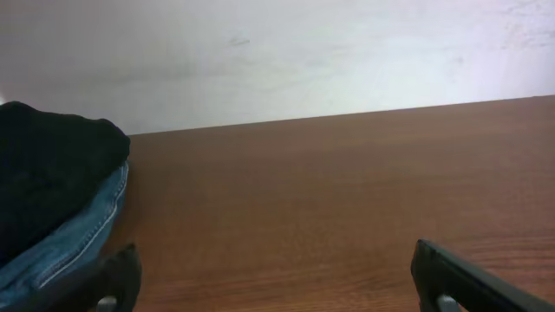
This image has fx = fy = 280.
1. What's the depth to the black cloth @ <62, 150>? [centimetres] No need to be exact. Number only.
34
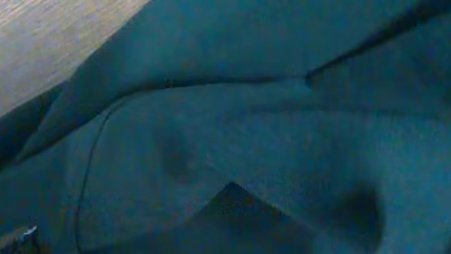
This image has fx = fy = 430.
2. What's the depth to the dark garment @ <337, 103>? [centimetres] No need to be exact. Number only.
16
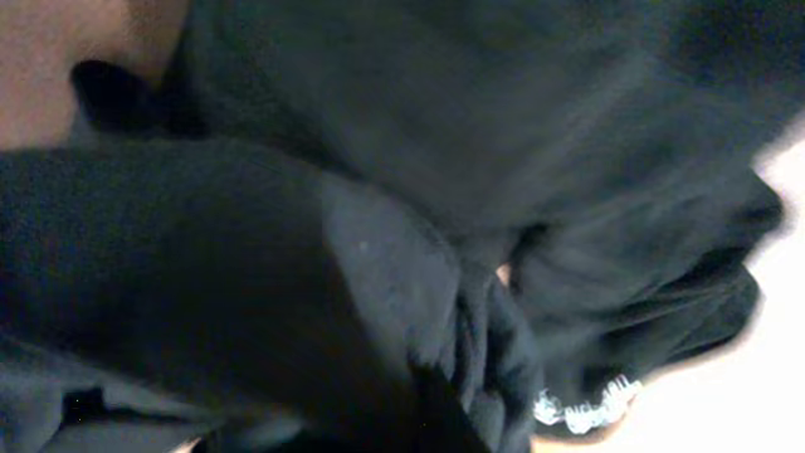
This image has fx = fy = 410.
3. What's the depth to the dark garment @ <375, 149>? [centimetres] No need to be exact. Number only.
16
